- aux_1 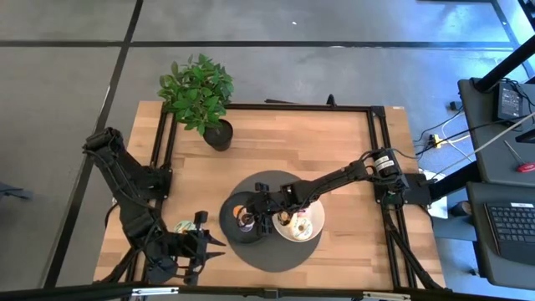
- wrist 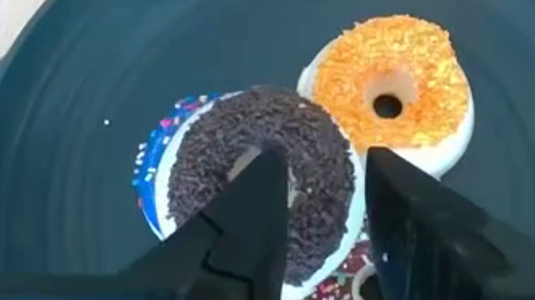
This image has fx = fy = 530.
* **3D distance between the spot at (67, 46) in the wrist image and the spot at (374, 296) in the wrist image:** 11.6 cm
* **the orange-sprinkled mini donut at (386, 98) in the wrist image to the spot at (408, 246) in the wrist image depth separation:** 6.1 cm
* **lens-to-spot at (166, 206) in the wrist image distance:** 12.0 cm
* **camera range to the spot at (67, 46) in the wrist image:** 16.2 cm
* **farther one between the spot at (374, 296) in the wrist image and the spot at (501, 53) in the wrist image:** The spot at (501, 53) in the wrist image
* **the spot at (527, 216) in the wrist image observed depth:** 14.8 cm
